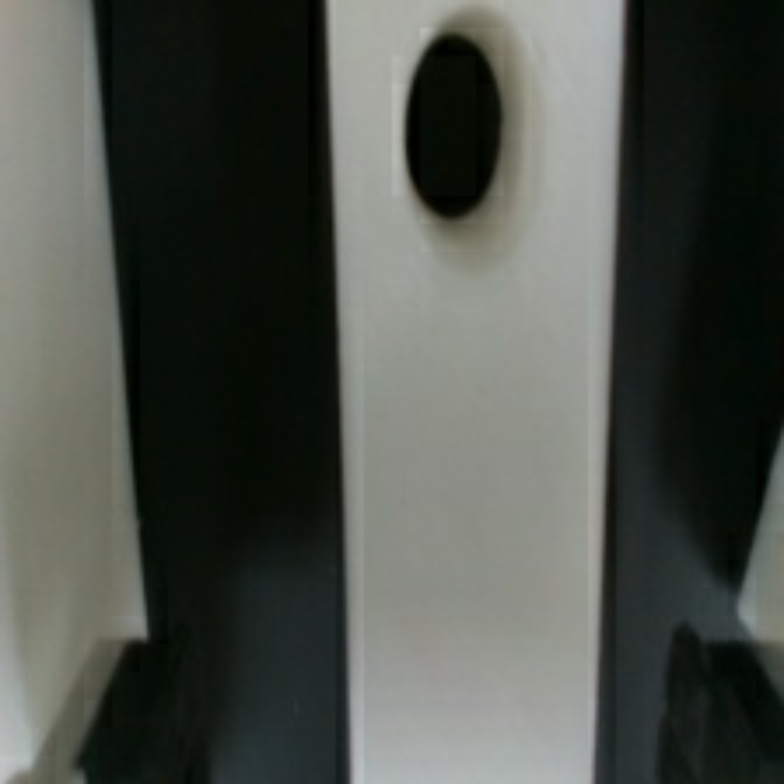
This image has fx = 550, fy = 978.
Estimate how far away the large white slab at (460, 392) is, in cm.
6.5
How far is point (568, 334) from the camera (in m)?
0.064
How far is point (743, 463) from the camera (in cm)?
9.4
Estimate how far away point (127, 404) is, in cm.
9.4
